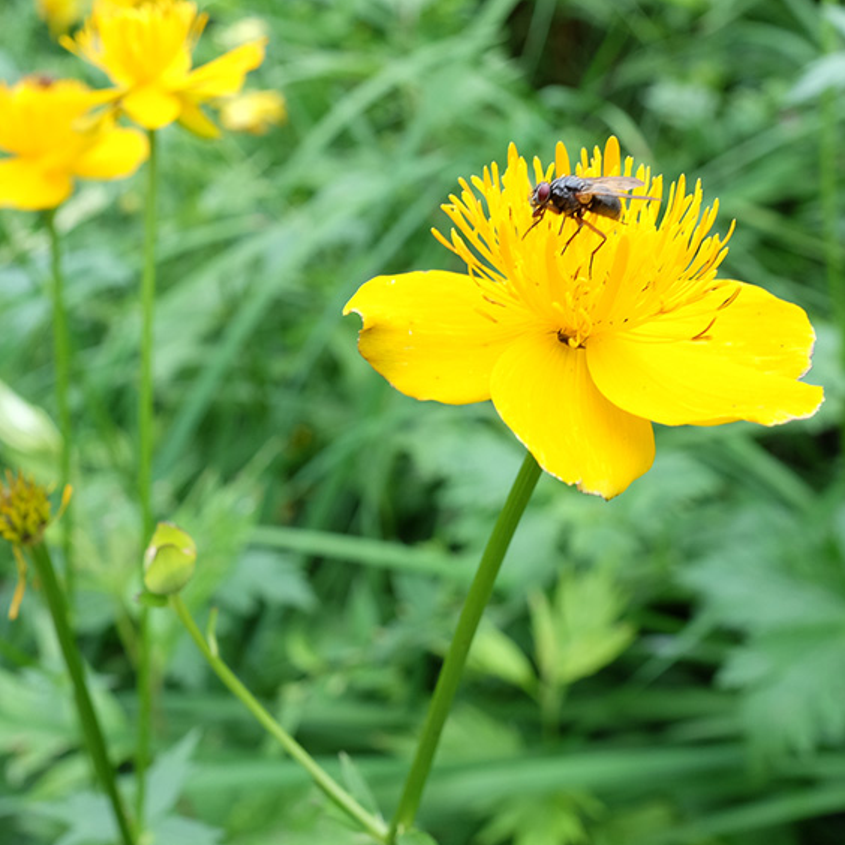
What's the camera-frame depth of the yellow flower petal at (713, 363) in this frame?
11.7 cm.
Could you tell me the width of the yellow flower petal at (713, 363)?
1.5 cm.
